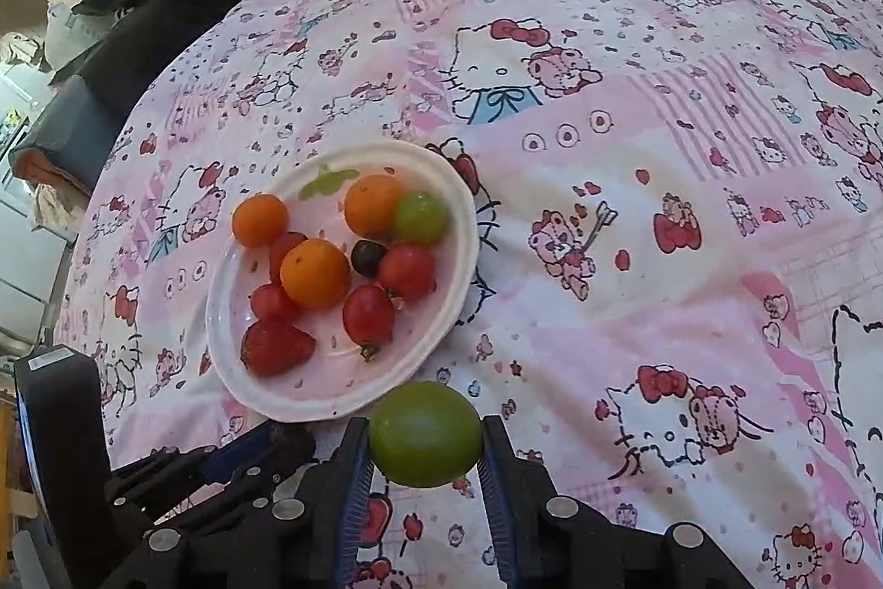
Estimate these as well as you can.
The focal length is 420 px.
Q: Find the true width of the lime seen at (x=425, y=428). Tell me briefly.
A: About 3.0 centimetres, judging by the image.
Q: What distance separates the white plate seen at (x=333, y=385) from the camera? Answer in a sentence.
A: It's 24.1 centimetres away.
Q: Depth estimate for the lime seen at (x=425, y=428), please. Tell me briefly.
A: Around 10.6 centimetres.
Q: What distance separates the lime seen at (x=425, y=428) from the white plate seen at (x=333, y=385)? Tell me briefly.
A: Estimated: 14.5 centimetres.
